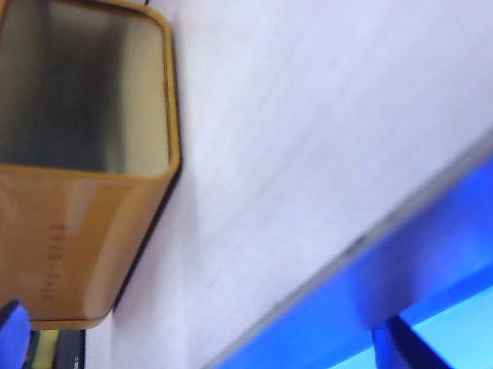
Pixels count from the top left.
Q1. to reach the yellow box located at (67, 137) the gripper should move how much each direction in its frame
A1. left 1.6 in; up 0.5 in; forward 1.8 in

